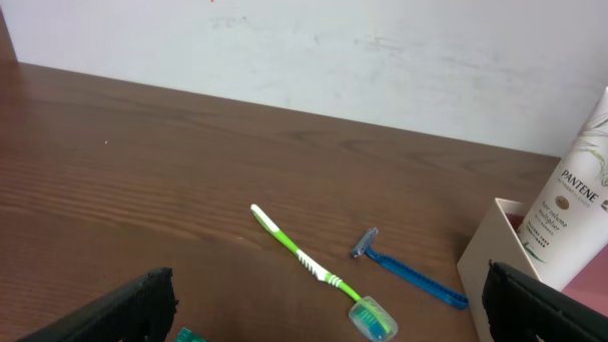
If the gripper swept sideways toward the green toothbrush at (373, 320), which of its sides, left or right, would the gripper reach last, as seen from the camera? Right
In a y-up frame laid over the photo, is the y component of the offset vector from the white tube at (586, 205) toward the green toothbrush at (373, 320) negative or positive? Negative
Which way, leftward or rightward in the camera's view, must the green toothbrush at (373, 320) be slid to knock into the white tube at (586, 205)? Rightward
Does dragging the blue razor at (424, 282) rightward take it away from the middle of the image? Yes
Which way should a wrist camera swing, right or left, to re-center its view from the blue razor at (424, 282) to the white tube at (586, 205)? Right
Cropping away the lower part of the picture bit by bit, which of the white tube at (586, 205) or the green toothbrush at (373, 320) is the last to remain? The white tube
